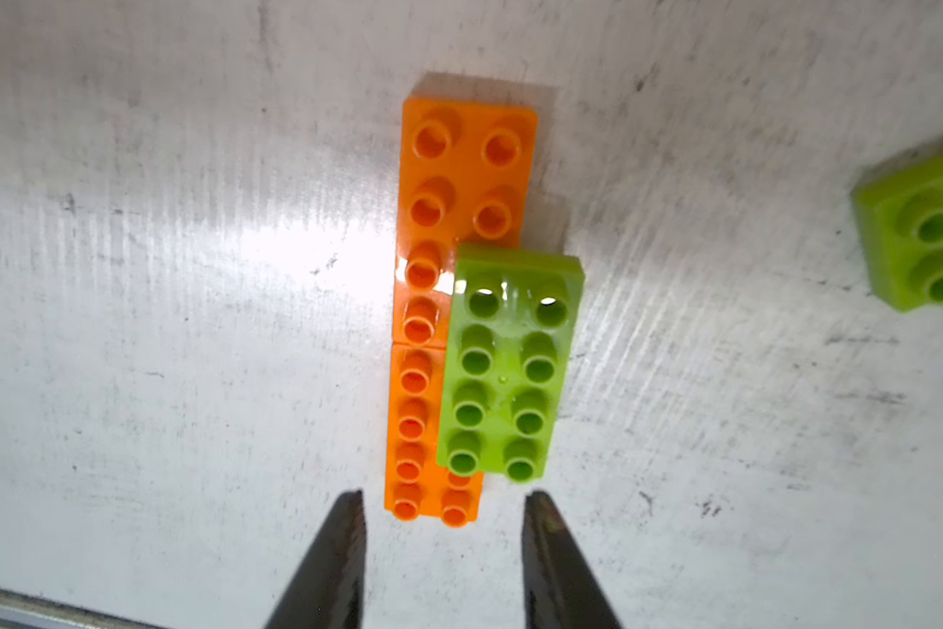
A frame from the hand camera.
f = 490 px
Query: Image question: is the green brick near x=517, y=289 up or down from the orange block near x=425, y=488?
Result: Up
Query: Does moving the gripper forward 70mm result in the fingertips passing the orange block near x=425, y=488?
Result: Yes
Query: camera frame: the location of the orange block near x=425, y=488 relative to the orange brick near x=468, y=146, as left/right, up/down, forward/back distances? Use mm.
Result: 11mm left, 92mm down, 36mm forward
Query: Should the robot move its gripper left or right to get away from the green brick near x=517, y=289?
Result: Left
